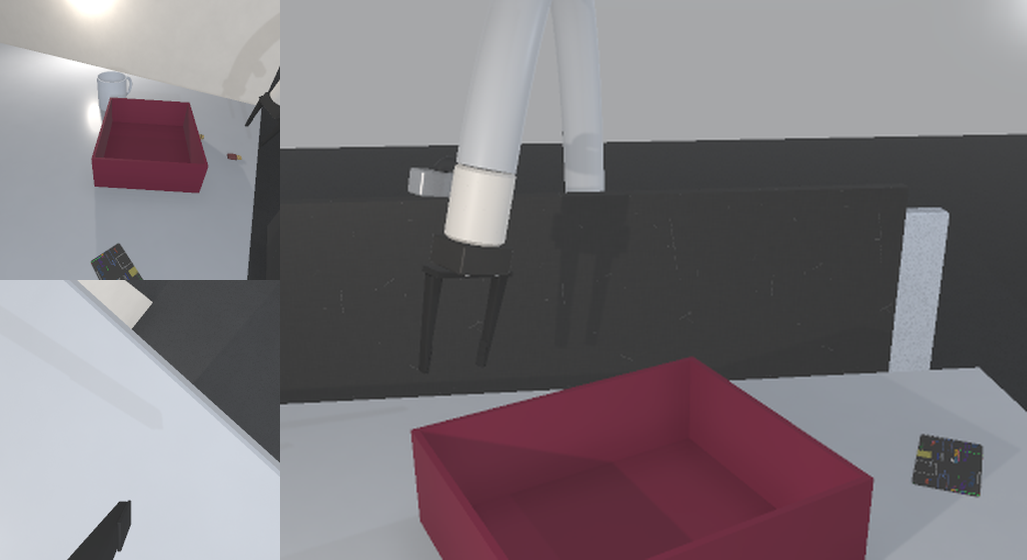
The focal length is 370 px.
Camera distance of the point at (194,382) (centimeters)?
80.9
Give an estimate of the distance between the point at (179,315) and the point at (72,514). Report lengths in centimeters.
66.7
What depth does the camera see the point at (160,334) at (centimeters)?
83.2
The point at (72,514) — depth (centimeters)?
22.5
